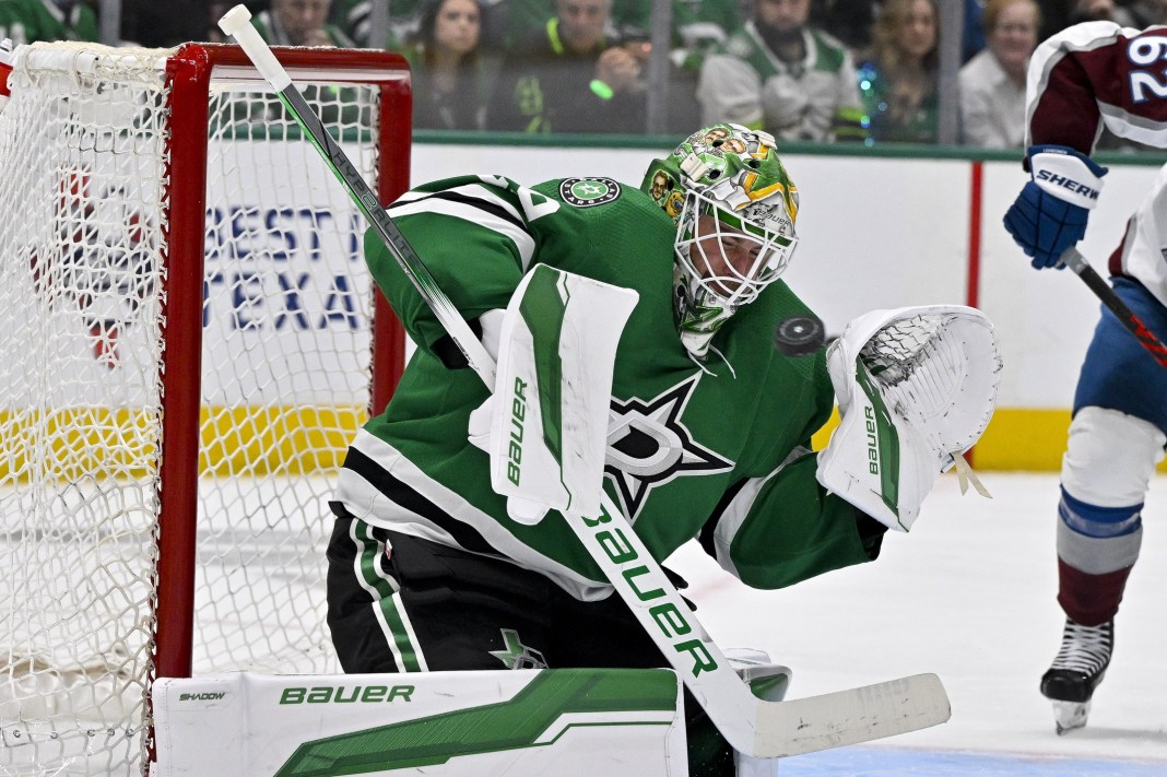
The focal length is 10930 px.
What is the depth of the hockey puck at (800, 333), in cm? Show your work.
Opposite edges: (774, 337), (827, 337)
Real size ≈ 7.7 cm
Size in pixels = 827 - 774 = 53 px
Depth = focal length × real size / size in pixels = 10930 × 7.7 / 53 = 1587.9 cm
